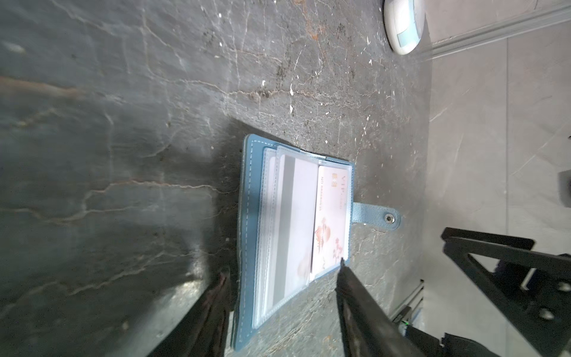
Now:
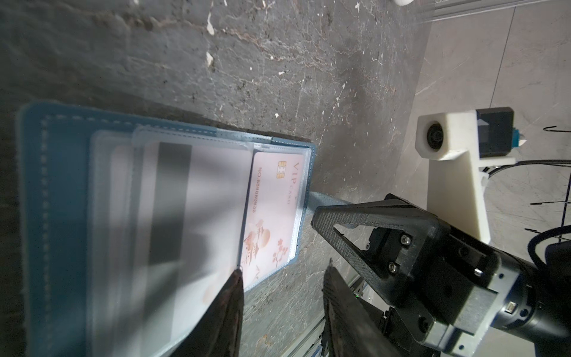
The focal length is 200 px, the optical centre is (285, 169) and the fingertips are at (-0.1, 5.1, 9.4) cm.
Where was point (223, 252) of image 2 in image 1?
[305, 237]
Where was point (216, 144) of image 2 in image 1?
[303, 158]
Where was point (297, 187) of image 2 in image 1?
[345, 196]
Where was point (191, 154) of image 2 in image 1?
[294, 163]
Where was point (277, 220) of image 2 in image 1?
[334, 221]
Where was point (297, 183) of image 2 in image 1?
[345, 192]
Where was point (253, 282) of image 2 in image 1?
[321, 271]
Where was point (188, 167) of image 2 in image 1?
[293, 172]
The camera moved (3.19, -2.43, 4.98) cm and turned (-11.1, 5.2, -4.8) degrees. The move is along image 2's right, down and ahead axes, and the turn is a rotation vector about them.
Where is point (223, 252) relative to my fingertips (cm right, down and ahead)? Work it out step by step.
In image 1: (305, 237)
Lens distortion: small
With the camera's turn undone = (305, 237) rotated by (11.1, -5.2, 4.8) degrees = (282, 196)
Shift in x = 282 − 223 = 59 px
Pixels from centre = 282 − 285 = -3 px
Depth = (focal length × move right − pixels from centre × move ahead) ÷ shift = (200 × 3.19 − (-3) × 4.98) ÷ 59 = (638 − (-14.94)) ÷ 59 = 652.94 ÷ 59 = 11.1 cm
Right of the camera ≈ -3.4 cm
Down from the camera ≈ 4.3 cm
Offset = (right, down, depth) − fingertips = (-3.4, 4.3, 11.1) − (-0.1, 5.1, 9.4) = (-3.3, -0.8, 1.7) cm
Between the fingers? no
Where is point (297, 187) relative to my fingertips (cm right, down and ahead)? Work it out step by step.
In image 1: (345, 196)
Lens distortion: small
With the camera's turn undone = (345, 196) rotated by (11.1, -5.2, 4.8) degrees = (324, 161)
Shift in x = 324 − 297 = 27 px
Pixels from centre = 324 − 285 = 39 px
Depth = (focal length × move right − pixels from centre × move ahead) ÷ shift = (200 × 3.19 − 39 × 4.98) ÷ 27 = (638 − 194.22) ÷ 27 = 443.78 ÷ 27 = 16.4 cm
Right of the camera = (x − centre x) × depth ÷ focal length = (297 − 285) × 16.4 ÷ 200 = 1.0 cm
Down from the camera = (y − centre y) × depth ÷ focal length = (187 − 169) × 16.4 ÷ 200 = 1.5 cm
Offset = (right, down, depth) − fingertips = (1.0, 1.5, 16.4) − (-0.1, 5.1, 9.4) = (1.1, -3.6, 7.0) cm
Between the fingers? no
